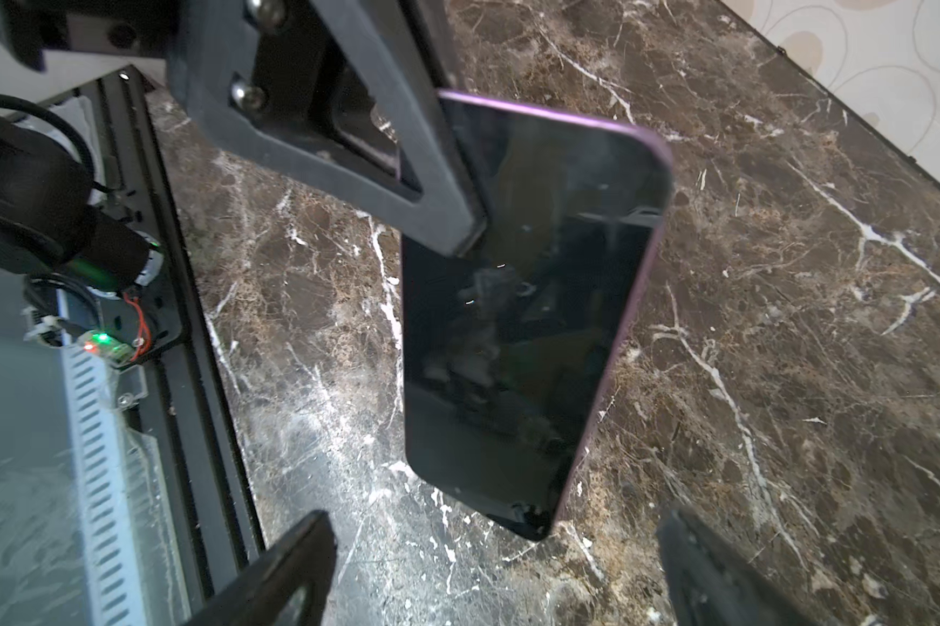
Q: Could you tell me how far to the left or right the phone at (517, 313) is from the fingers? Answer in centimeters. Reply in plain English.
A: The side-to-side move that centers the gripper on the phone at (517, 313) is 0.7 cm right.
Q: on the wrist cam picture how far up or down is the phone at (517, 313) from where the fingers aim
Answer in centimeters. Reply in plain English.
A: The vertical component of the phone at (517, 313)'s offset from the gripper axis, in the wrist image, is 4.3 cm up.
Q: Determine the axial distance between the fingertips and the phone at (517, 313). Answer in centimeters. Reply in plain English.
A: The gripper's remaining advance to be level with the phone at (517, 313) is 3.2 cm.
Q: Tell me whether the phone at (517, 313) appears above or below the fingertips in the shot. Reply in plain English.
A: The phone at (517, 313) appears above the fingertips in the shot.
